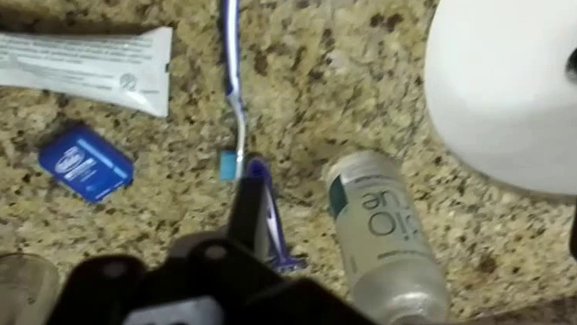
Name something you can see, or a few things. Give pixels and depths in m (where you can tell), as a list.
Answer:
- toothbrush (231,8): 0.333 m
- clear bottle (383,234)
- purple razor (275,223)

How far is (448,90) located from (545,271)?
238mm

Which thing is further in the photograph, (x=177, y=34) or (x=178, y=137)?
(x=178, y=137)

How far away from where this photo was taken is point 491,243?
1.617ft

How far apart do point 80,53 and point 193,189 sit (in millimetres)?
142

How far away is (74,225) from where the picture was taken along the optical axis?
1.444 feet

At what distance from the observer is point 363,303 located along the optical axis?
1.101ft

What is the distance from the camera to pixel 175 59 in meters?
0.360

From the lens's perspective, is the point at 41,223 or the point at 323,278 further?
the point at 323,278

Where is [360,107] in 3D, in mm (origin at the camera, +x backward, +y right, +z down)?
(-394, 51, -39)

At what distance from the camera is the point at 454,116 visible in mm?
407

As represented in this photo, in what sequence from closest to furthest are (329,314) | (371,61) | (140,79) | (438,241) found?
(329,314)
(140,79)
(371,61)
(438,241)

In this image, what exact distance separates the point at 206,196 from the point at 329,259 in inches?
4.97

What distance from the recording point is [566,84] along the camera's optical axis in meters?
0.398

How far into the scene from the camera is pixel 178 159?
0.410 m

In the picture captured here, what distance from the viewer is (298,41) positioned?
0.358 meters

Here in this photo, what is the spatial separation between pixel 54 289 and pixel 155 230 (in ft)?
0.288

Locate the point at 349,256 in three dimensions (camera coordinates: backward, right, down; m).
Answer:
(-0.363, 0.040, 0.060)
